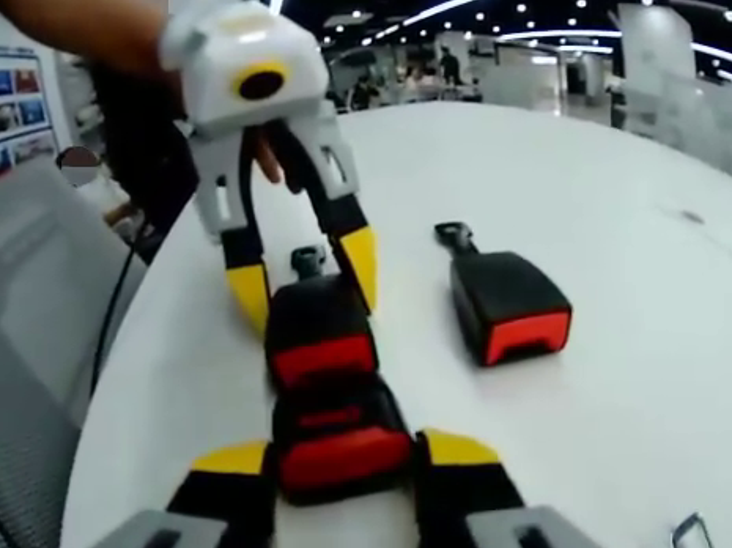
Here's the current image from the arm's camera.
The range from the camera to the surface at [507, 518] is 0.05 meters.
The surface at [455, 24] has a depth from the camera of 4.35 meters.
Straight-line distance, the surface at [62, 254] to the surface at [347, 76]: 5.85 meters.
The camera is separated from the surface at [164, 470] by 0.11 meters.
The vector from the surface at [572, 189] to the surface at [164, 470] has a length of 0.46 meters.
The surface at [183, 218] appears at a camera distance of 0.44 meters.
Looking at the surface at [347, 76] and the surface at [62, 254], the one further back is the surface at [347, 76].
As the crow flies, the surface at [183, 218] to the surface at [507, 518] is 0.52 meters.
